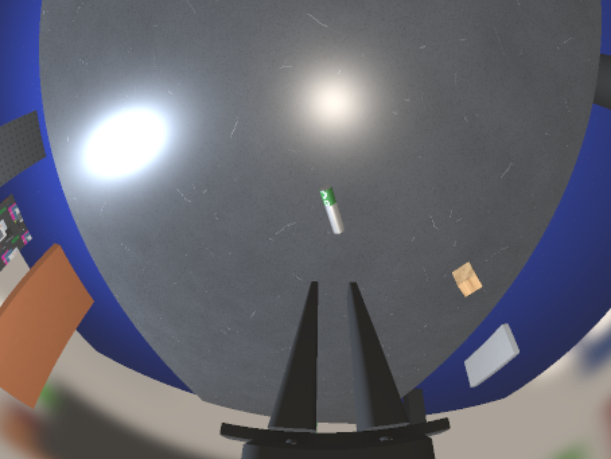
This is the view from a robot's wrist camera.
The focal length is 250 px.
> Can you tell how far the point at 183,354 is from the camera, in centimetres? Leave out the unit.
46.9
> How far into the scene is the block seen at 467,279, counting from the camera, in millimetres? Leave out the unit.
223
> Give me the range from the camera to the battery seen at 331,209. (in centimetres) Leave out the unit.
20.4
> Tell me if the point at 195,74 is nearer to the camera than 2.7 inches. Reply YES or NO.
NO
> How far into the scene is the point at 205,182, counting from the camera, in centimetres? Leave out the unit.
21.3
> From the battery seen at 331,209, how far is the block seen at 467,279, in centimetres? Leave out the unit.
16.9
